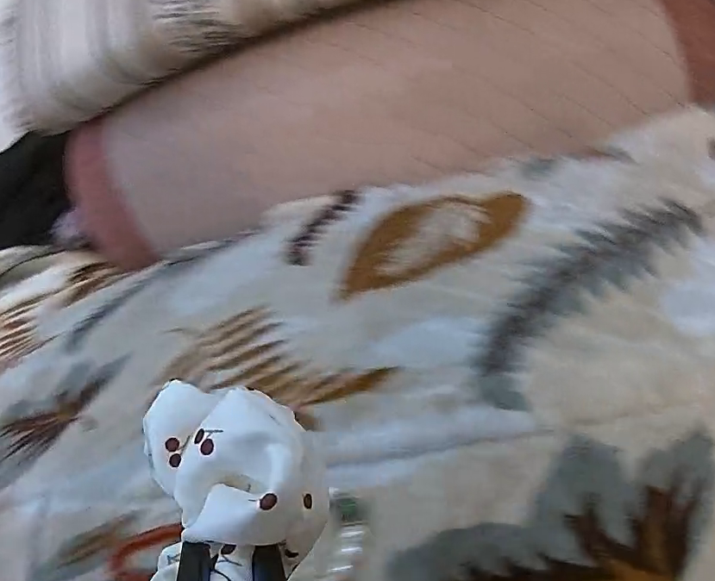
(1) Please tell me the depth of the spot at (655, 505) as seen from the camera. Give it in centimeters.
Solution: Close to 17.7 cm.
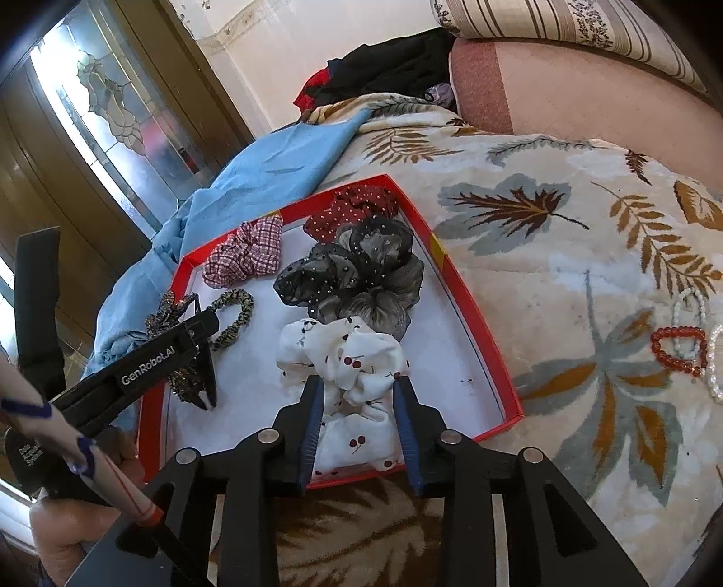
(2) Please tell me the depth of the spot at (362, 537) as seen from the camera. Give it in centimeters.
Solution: Close to 11.2 cm.
